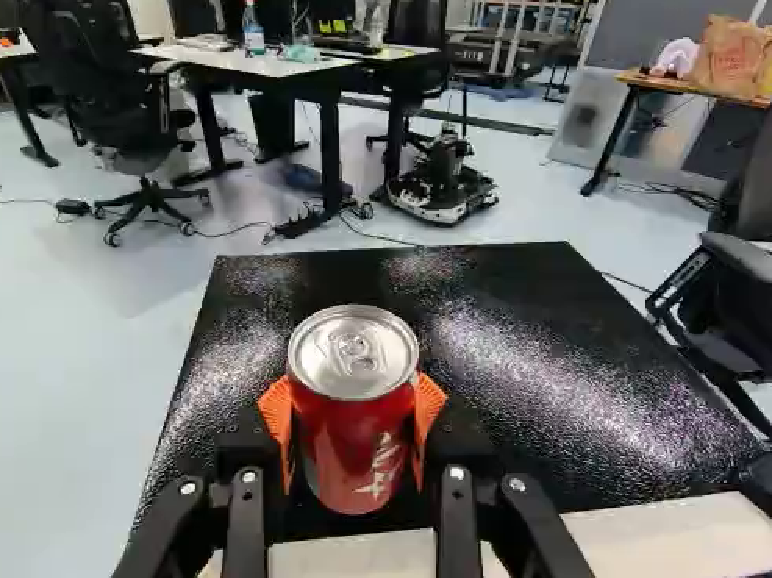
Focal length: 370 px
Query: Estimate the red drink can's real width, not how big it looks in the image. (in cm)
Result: about 4.9 centimeters
